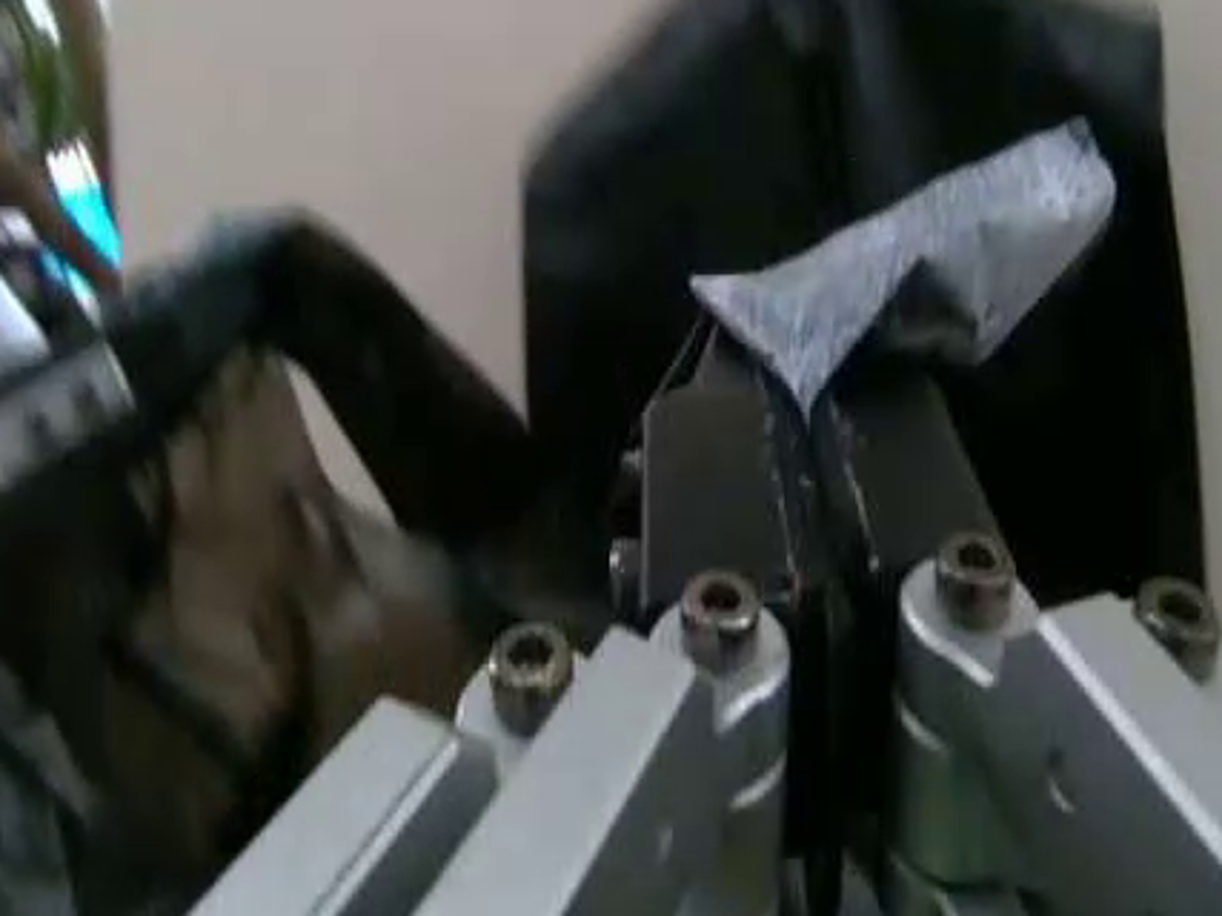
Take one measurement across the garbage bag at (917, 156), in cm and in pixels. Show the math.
True span ≈ 30.4 cm
Edges: (523, 175), (1164, 145)
Span in pixels = √((1164 − 523)² + (175 − 145)²) = 642 px
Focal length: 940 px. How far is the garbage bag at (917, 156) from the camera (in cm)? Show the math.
Depth = focal length × true span / span in pixels = 940 × 30.4 / 642 = 44.5 cm
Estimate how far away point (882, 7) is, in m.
0.450
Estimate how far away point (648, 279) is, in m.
0.480
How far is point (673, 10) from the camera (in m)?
0.483
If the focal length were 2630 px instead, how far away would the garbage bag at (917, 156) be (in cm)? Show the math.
Depth = focal length × true span / span in pixels = 2630 × 30.4 / 642 = 124.5 cm
